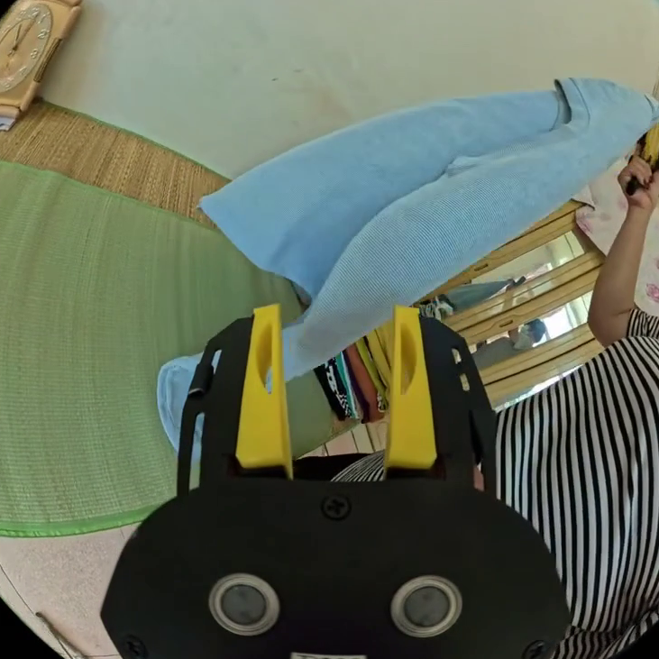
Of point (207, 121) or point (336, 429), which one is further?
point (336, 429)

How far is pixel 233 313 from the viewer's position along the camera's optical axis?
76.4 centimetres

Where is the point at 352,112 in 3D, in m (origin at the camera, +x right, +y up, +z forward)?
(0.083, 0.795, 0.721)

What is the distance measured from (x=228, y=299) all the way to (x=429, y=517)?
806 mm

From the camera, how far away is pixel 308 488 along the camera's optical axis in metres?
0.053

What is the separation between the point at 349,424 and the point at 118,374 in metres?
0.840

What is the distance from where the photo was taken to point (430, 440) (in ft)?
0.220

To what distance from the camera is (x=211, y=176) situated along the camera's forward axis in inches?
32.52

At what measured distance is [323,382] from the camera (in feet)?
3.355

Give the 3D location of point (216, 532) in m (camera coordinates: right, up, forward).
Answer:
(-0.025, -0.045, 0.043)

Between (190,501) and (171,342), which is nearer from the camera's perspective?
(190,501)

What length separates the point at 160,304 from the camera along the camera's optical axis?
0.568 m

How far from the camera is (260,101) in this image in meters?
0.605

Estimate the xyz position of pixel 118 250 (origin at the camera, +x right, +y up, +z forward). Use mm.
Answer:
(-541, 194, 495)

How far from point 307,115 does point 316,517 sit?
3.410ft

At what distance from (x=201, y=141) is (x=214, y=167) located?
0.144 m

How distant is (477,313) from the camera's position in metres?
1.430

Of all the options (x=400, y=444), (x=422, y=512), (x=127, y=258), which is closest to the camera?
(x=422, y=512)

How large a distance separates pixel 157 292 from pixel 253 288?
354mm

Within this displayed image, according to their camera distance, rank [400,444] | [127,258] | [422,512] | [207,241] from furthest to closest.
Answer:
[207,241] → [127,258] → [400,444] → [422,512]

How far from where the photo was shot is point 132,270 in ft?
1.708

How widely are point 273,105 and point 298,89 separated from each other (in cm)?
10.1

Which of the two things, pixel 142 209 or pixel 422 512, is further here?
pixel 142 209
